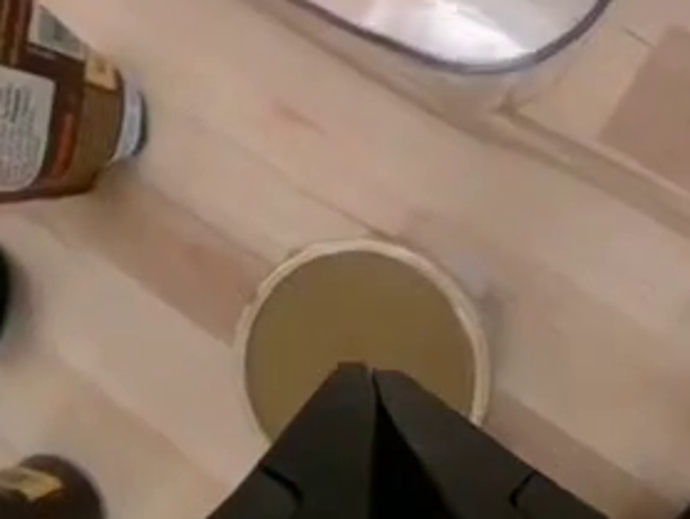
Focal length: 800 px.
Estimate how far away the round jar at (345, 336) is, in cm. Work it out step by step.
Physical size ≈ 5.5 cm
Edges: (239, 345), (482, 325)
Size in the image = sqrt((482 - 239)^2 + (345 - 325)^2) = 244 px
Distance = focal length * physical size / size in the image = 800 * 5.5 / 244 = 18.0 cm
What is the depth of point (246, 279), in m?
0.30
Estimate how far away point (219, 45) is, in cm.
30.5
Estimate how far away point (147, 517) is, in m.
0.31
